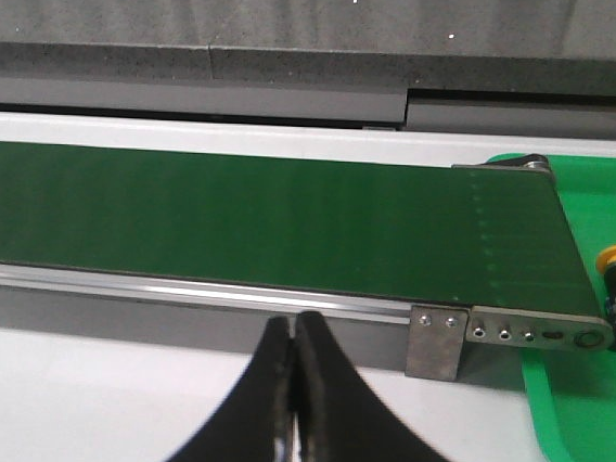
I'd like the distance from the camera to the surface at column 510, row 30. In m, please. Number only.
0.582

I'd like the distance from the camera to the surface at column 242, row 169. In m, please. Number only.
0.438

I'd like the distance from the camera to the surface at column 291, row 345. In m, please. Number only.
0.098

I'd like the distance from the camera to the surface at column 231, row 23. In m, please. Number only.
0.621

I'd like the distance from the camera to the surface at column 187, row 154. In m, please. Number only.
0.456

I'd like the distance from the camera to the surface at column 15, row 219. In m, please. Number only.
0.394

